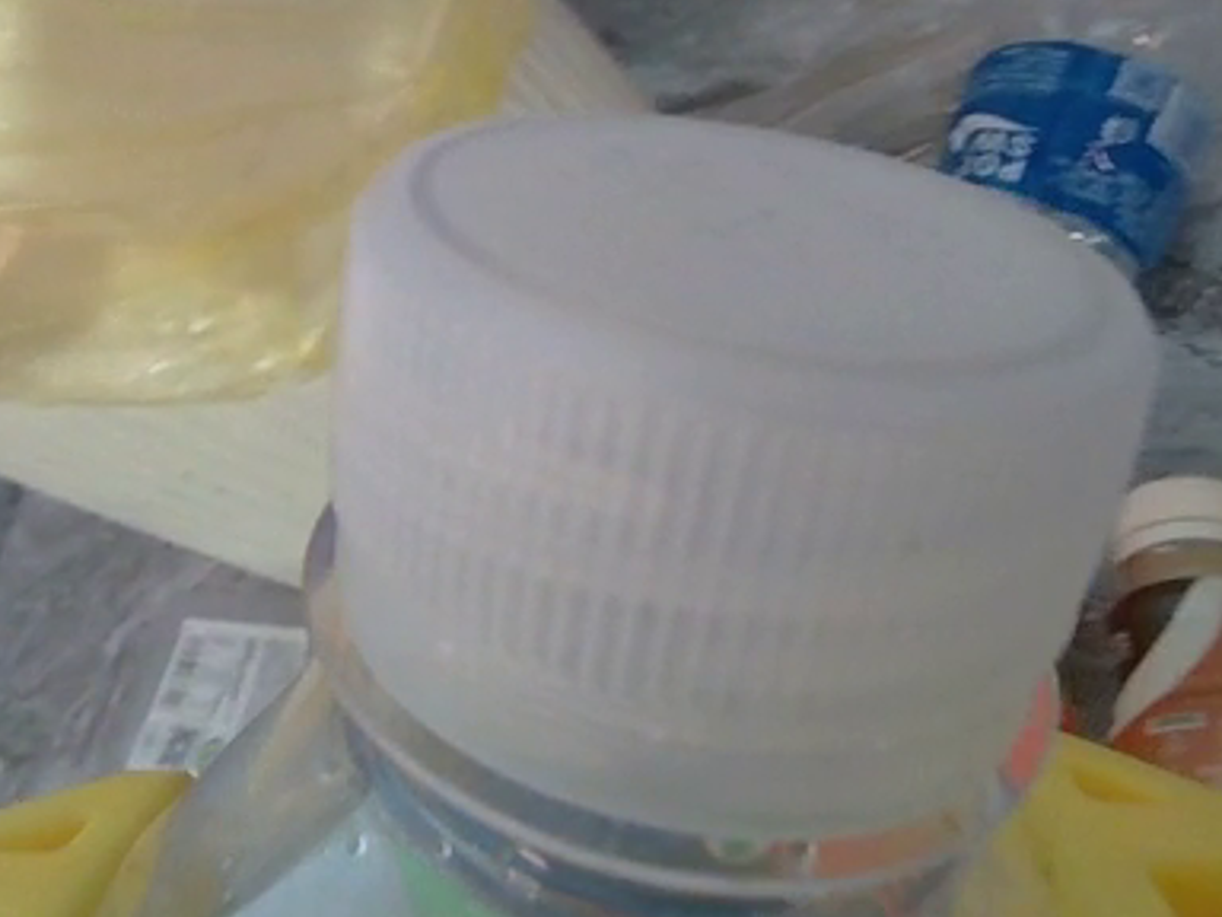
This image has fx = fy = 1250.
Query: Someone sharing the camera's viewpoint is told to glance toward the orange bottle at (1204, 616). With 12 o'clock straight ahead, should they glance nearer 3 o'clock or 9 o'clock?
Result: 3 o'clock
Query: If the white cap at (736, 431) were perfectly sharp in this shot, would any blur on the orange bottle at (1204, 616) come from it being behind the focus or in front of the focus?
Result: behind the focus
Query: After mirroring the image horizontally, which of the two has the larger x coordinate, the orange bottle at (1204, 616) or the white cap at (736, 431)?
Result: the white cap
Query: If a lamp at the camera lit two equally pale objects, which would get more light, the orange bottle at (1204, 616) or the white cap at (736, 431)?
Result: the white cap
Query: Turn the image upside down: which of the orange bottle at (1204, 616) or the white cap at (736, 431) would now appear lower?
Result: the white cap
